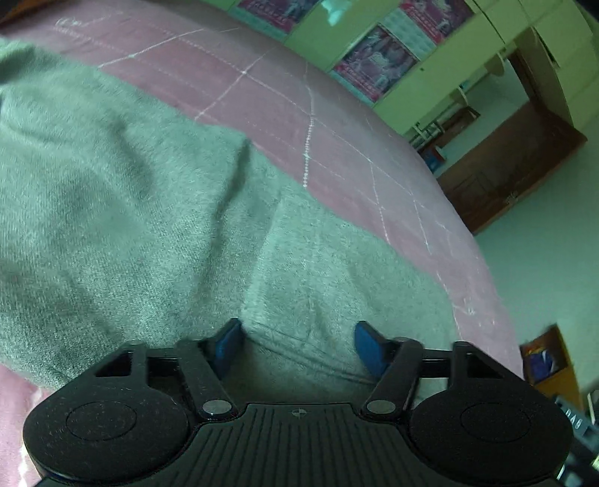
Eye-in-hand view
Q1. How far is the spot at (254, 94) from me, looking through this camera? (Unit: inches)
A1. 14.7 in

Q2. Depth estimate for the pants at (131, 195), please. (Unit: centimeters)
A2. 14.6 cm

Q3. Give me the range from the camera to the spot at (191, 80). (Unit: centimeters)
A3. 28.6 cm

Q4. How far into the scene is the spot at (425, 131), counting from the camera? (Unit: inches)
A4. 85.8 in

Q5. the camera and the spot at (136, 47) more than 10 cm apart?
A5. Yes

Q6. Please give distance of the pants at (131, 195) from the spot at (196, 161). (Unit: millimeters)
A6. 61 mm

